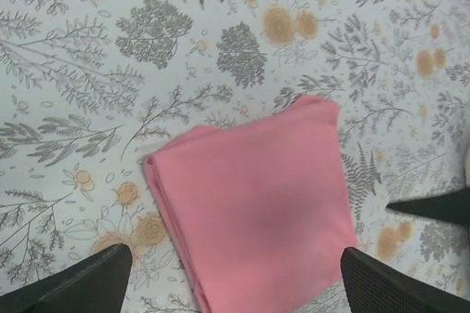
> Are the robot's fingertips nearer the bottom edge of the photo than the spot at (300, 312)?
no
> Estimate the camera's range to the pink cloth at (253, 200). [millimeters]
366
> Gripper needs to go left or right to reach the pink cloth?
right
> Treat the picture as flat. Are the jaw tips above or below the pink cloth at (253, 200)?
below
